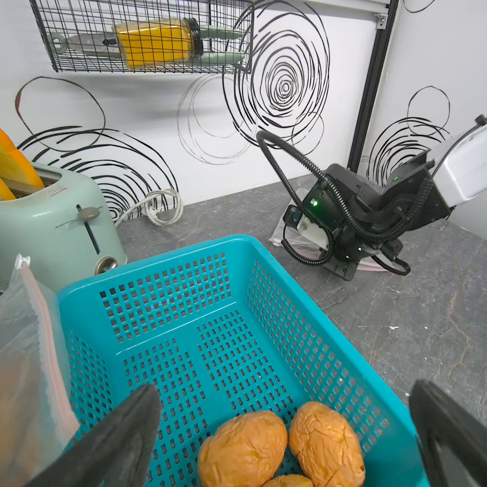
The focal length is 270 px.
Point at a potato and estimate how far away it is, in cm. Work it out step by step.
Pixel: (324, 440)
Edges: (300, 464), (354, 432)
Size in pixels = sqrt((354 - 300)^2 + (464 - 432)^2) = 63 px
True size: about 5.8 cm
Depth = focal length * true size / size in pixels = 270 * 5.8 / 63 = 24.9 cm
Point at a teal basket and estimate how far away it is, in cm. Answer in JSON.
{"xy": [199, 320], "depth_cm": 42.0}
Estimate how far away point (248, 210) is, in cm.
68.7
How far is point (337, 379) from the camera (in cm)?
29.6
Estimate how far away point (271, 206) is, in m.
0.71
